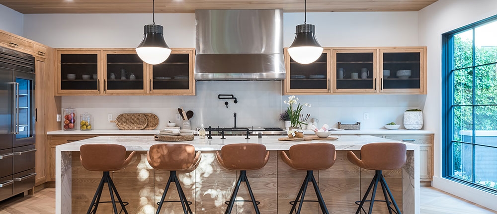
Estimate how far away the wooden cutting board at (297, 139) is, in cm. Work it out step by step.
Edges: (278, 138), (312, 140)
Actual size ≈ 31.9 cm
Apparent size = √((312 - 278)² + (140 - 138)²) = 34 px
Focal length ≈ 350 px
Depth = focal length · actual size / apparent size = 350 · 31.9 / 34 = 328.4 cm
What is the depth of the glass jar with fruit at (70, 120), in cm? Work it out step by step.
Edges: (69, 107), (69, 130)
Actual size ≈ 33.3 cm
Apparent size = 130 - 107 = 23 px
Depth = focal length · actual size / apparent size = 350 · 33.3 / 23 = 506.7 cm
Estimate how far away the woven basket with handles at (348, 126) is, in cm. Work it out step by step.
Edges: (337, 126), (360, 126)
Actual size ≈ 34.9 cm
Apparent size = 360 - 337 = 23 px
Depth = focal length · actual size / apparent size = 350 · 34.9 / 23 = 531.1 cm
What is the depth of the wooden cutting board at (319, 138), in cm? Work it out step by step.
Edges: (304, 137), (337, 139)
Actual size ≈ 32.9 cm
Apparent size = √((337 - 304)² + (139 - 137)²) = 33 px
Depth = focal length · actual size / apparent size = 350 · 32.9 / 33 = 348.9 cm
